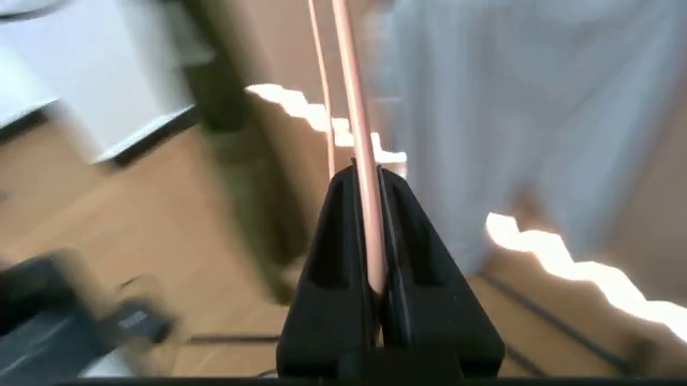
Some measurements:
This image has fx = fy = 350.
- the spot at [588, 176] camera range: 62.3 cm
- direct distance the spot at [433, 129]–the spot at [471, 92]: 7.5 cm
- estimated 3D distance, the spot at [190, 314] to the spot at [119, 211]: 65.4 cm
